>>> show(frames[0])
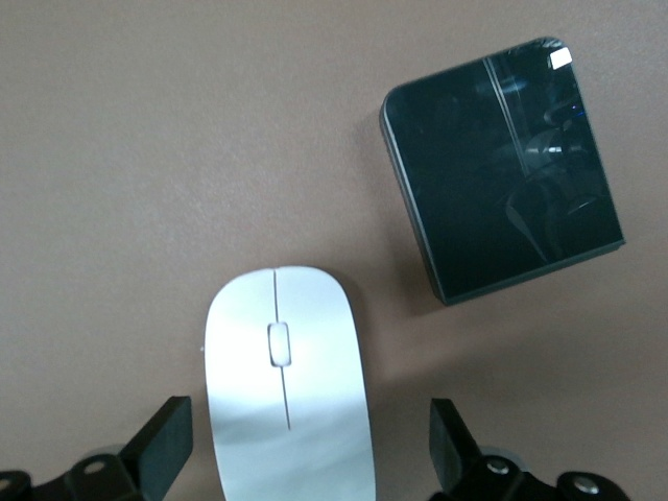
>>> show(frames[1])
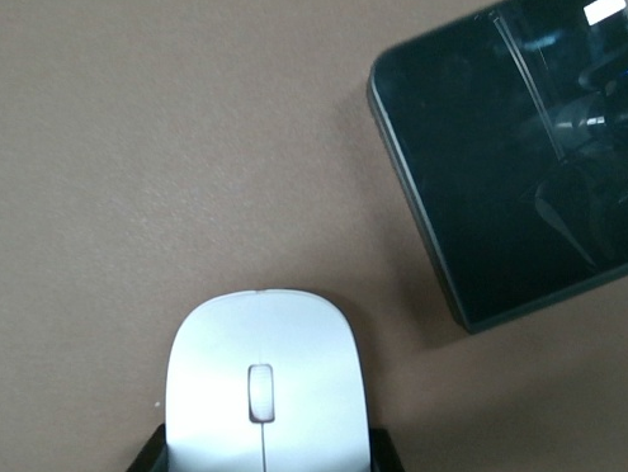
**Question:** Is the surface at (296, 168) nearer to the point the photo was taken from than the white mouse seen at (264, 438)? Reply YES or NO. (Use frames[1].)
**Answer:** NO

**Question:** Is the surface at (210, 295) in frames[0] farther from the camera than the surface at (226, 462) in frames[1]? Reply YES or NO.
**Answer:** YES

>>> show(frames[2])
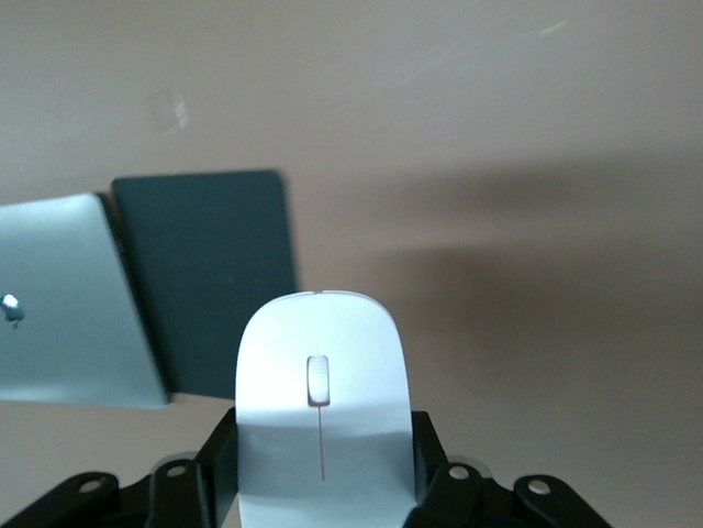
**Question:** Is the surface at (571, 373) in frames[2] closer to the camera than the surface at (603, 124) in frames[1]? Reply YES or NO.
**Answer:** NO

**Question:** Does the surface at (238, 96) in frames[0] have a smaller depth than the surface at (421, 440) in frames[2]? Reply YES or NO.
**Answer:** NO

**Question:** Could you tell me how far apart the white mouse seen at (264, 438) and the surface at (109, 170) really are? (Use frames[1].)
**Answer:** 3.8 inches

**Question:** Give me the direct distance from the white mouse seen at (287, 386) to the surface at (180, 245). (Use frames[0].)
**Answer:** 2.8 inches

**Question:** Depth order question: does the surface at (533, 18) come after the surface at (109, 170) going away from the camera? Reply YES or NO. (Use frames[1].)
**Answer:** NO

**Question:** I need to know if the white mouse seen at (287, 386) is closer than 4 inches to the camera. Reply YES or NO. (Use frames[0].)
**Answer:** NO

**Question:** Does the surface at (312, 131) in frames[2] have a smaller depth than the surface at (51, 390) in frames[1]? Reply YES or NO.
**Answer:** NO

